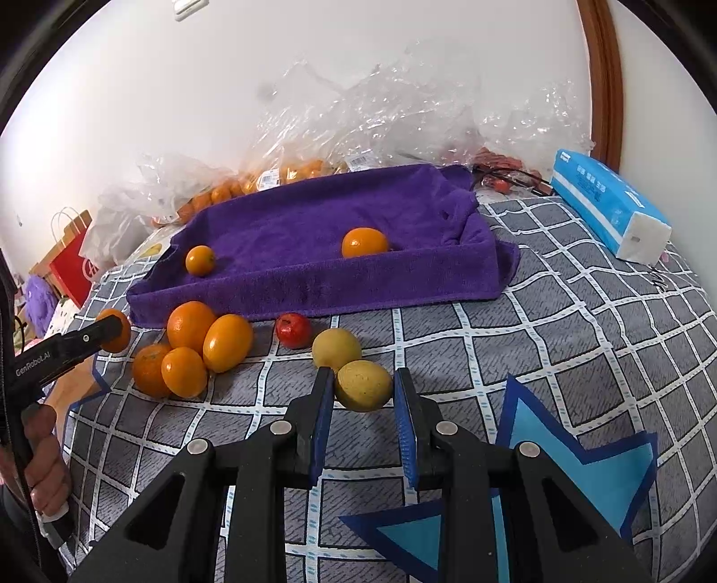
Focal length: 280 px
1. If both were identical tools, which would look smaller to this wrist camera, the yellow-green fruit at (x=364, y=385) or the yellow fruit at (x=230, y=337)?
The yellow fruit.
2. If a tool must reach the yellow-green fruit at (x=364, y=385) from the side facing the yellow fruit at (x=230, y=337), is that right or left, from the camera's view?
Left.
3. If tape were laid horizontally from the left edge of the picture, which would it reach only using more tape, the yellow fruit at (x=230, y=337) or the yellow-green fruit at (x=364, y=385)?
The yellow-green fruit.
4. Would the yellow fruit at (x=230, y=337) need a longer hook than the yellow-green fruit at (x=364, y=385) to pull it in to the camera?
Yes.
